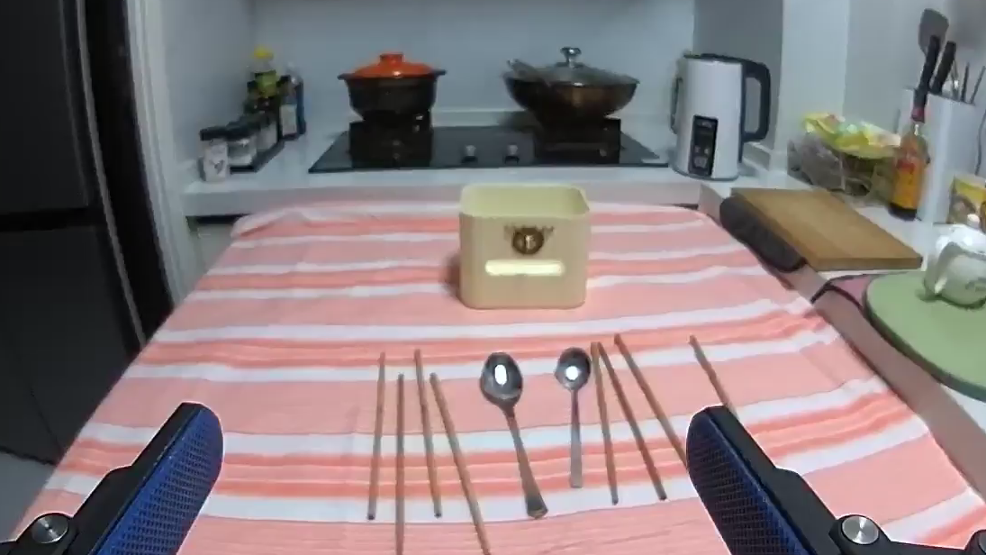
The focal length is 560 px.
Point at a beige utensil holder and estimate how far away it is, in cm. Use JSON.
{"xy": [523, 234], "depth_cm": 65.9}
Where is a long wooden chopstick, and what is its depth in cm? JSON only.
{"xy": [438, 393], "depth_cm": 54.2}
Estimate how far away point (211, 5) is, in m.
1.121
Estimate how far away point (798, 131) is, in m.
1.059
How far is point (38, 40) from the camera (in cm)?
83.5
